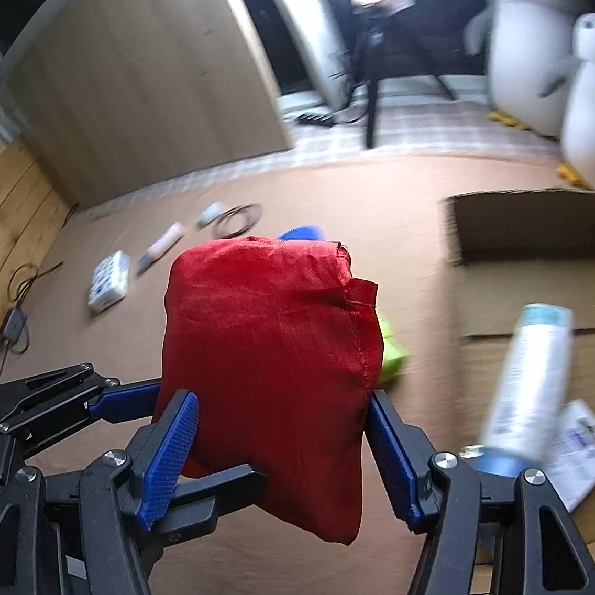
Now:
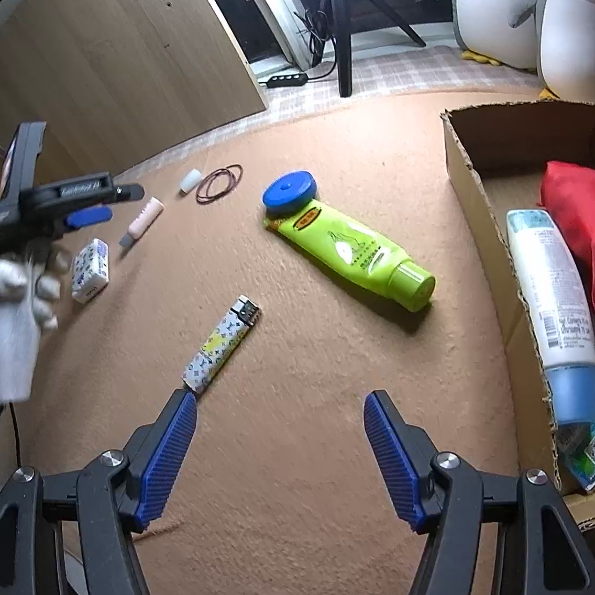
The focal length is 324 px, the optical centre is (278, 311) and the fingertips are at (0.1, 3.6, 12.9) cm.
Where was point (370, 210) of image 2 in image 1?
[368, 275]
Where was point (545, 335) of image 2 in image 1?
[494, 423]
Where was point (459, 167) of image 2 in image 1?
[451, 256]
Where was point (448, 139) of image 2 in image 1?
[448, 223]
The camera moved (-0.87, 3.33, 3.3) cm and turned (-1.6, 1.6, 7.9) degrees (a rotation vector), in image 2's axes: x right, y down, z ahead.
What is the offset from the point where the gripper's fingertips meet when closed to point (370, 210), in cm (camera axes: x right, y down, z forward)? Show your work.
Match in image 1: (368, 275)
Lens distortion: too large to triangulate
Depth ≈ 24.7 cm
Right of the camera ≈ 7.4 cm
Down from the camera ≈ -8.3 cm
Offset = (right, down, depth) - fingertips = (7.4, -8.3, 24.7) - (0.1, 3.6, 12.9) = (7.3, -11.9, 11.8) cm
Is that point where the fingertips would close? no
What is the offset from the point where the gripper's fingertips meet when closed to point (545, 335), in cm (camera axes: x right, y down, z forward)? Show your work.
Match in image 1: (494, 423)
Lens distortion: too large to triangulate
Depth ≈ 12.7 cm
Right of the camera ≈ 14.0 cm
Down from the camera ≈ 1.2 cm
Offset = (right, down, depth) - fingertips = (14.0, 1.2, 12.7) - (0.1, 3.6, 12.9) = (13.9, -2.4, -0.2) cm
Is that point where the fingertips would close? no
